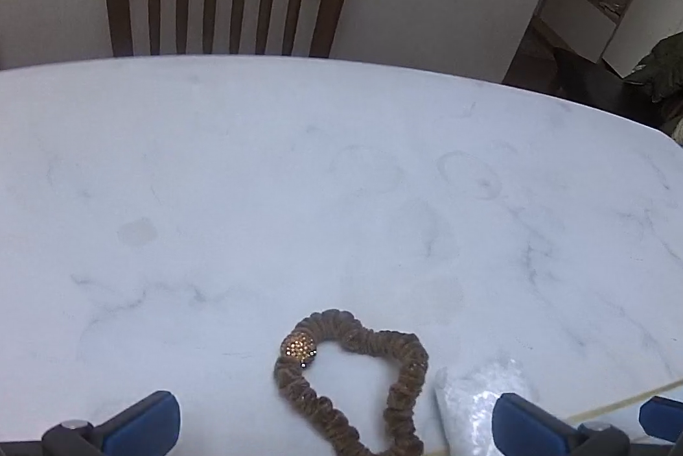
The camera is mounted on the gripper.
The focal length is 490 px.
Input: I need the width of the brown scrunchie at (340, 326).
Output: Just about 0.07 meters.
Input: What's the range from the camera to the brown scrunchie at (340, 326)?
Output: Looks like 0.21 meters.
